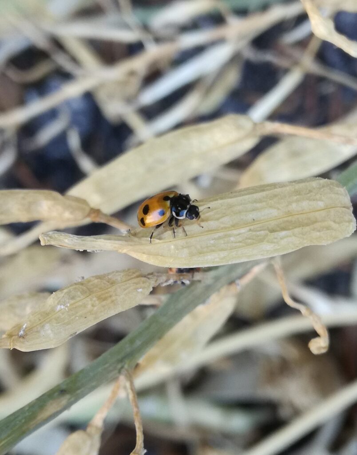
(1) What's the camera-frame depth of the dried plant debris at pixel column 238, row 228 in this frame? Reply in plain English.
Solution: The z-distance from the camera to the dried plant debris at pixel column 238, row 228 is 6.1 cm.
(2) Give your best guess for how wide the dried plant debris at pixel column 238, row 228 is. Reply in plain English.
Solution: To fit around the dried plant debris at pixel column 238, row 228, the fingers should spread 0.6 cm.
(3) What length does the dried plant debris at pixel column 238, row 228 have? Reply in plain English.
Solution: In real life, the dried plant debris at pixel column 238, row 228 is about 2.6 cm long.
